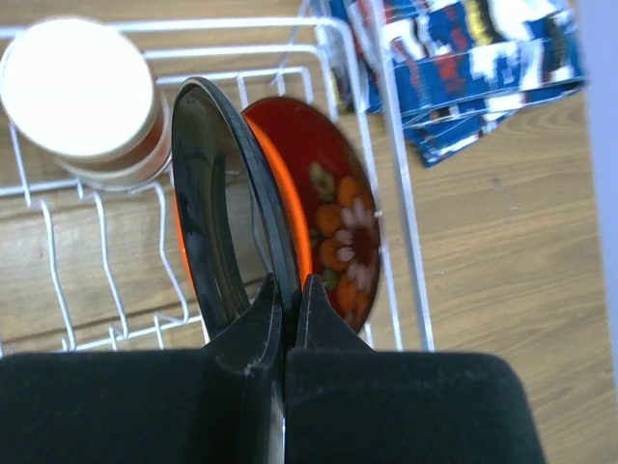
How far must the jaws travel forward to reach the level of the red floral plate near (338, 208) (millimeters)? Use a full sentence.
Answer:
The gripper's remaining advance to be level with the red floral plate near (338, 208) is 51 millimeters.
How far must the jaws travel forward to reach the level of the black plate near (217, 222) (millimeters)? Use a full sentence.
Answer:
The gripper's remaining advance to be level with the black plate near (217, 222) is 51 millimeters.
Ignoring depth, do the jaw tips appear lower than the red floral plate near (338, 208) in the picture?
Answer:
Yes.
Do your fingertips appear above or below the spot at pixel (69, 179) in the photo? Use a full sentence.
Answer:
The fingertips appear below the spot at pixel (69, 179) in the photo.
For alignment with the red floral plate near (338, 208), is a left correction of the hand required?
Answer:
No.
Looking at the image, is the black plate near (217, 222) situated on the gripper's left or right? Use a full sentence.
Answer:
Compared with the jaws, the black plate near (217, 222) is off to the left.
